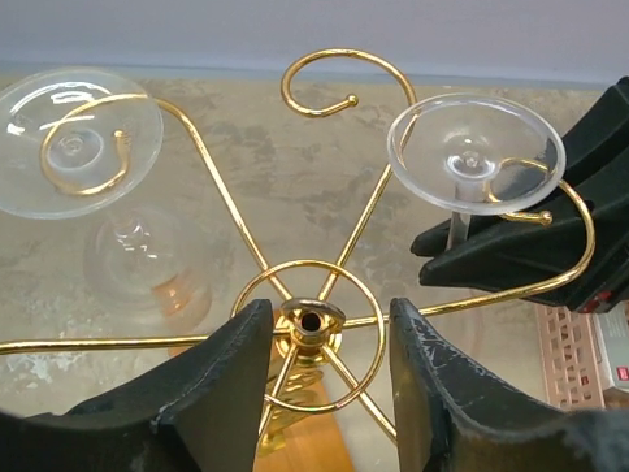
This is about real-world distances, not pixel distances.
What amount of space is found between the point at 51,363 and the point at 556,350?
0.483m

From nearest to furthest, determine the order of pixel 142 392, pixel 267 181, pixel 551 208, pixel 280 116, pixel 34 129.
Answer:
pixel 142 392
pixel 34 129
pixel 551 208
pixel 267 181
pixel 280 116

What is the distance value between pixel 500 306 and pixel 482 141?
388 millimetres

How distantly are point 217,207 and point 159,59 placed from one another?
0.776 ft

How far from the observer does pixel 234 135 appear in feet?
2.005

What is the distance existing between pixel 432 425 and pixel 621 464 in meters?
0.040

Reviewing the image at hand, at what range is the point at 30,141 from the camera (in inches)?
7.55

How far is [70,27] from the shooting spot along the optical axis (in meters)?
0.610

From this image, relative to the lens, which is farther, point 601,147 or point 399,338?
point 601,147

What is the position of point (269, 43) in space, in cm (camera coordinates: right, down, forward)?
(-5.7, -24.8, 65.2)

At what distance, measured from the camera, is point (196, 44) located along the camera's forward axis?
0.645 meters

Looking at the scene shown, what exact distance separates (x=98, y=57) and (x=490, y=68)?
0.535m

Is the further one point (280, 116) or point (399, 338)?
point (280, 116)

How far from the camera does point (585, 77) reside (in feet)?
2.467

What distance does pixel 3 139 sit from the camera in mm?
190

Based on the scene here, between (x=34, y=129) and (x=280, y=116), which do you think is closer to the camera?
(x=34, y=129)

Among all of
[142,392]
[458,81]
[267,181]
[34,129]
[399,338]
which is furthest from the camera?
[458,81]

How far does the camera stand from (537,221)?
217mm

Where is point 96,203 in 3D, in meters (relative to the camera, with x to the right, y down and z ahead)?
(-0.078, -0.012, 0.189)

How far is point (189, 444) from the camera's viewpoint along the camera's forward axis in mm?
70

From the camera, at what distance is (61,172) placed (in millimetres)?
191

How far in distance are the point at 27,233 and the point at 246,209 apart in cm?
21.6

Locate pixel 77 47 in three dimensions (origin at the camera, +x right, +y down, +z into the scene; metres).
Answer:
(-0.288, -0.230, 0.634)
